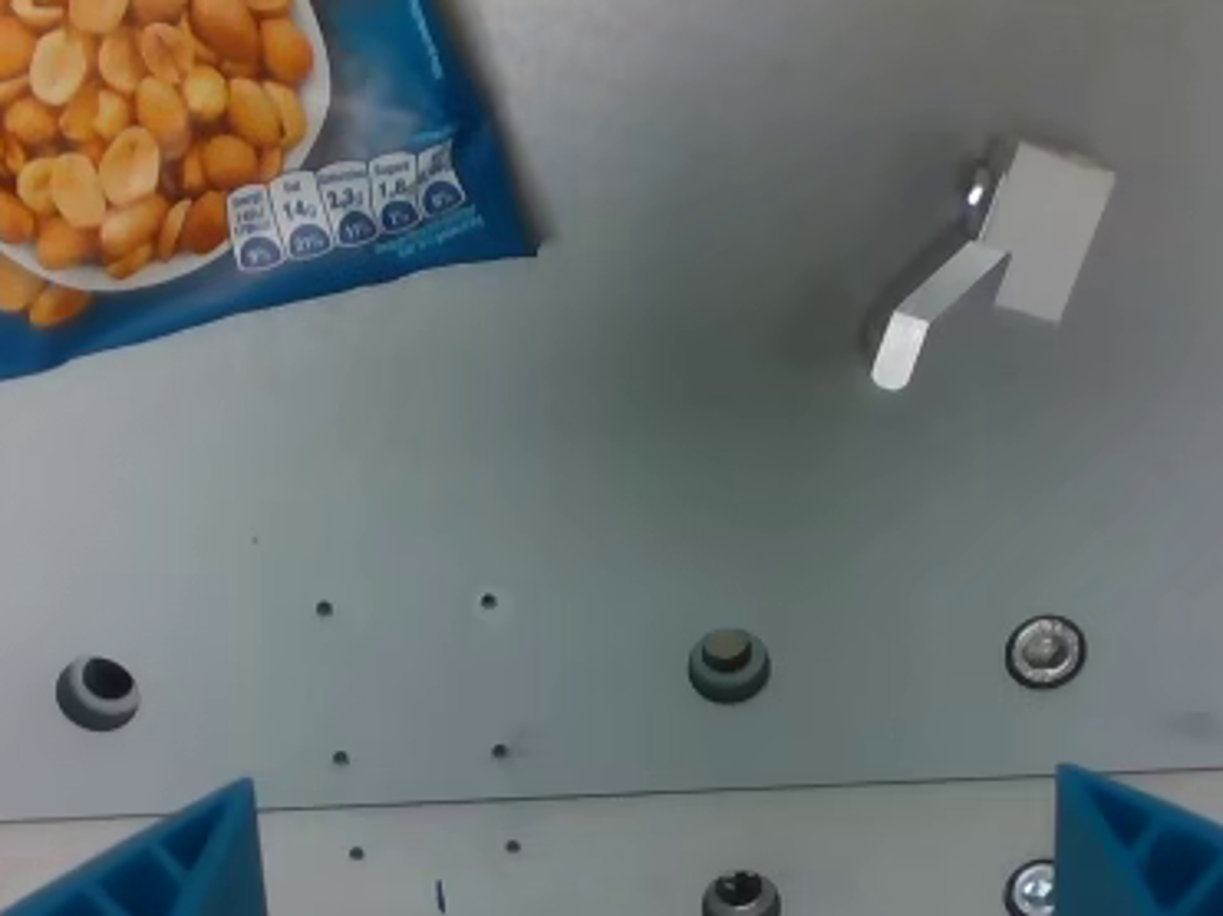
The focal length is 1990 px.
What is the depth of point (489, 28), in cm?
39.5
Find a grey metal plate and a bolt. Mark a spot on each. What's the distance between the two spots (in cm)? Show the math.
Grey metal plate: pixel (664, 462), depth: about 43.3 cm
Bolt: pixel (730, 657), depth: about 45.3 cm
Difference across the image: about 4.4 cm
Depth difference = 45.3 - 43.3 = 2.0 cm
Distance = sqrt(difference across the image^2 + depth difference^2) = sqrt(4.4^2 + 2.0^2) = 4.8 cm
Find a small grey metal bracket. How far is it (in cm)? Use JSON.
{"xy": [997, 258], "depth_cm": 39.7}
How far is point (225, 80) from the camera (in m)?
0.380
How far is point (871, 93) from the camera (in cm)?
40.1
